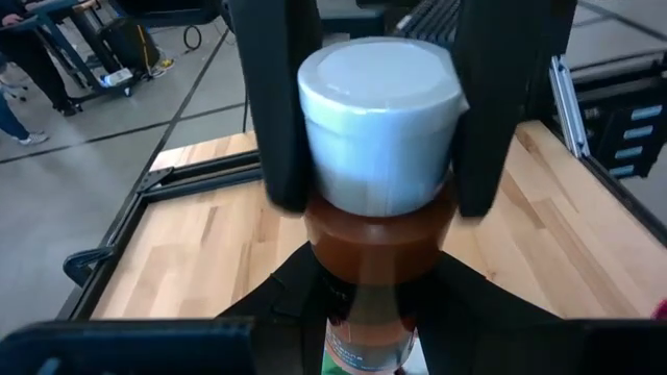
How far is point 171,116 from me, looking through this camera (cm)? 299.9 cm
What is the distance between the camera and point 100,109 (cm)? 348.7 cm
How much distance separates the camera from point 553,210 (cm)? 43.1 cm
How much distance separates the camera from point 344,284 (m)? 0.075 m
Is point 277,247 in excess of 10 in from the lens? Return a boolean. True
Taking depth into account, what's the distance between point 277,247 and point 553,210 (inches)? 14.7 in
